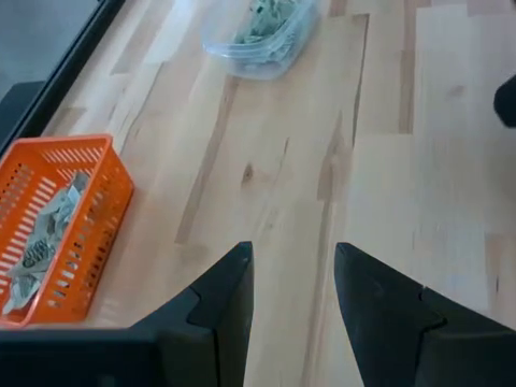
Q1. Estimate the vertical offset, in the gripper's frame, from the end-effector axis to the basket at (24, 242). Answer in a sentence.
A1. Go 3.5 inches down.

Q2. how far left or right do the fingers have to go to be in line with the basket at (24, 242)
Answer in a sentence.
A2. It's 8.9 inches to the left.

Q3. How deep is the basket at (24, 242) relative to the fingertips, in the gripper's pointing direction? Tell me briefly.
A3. Roughly 7.0 inches ahead of the tips.

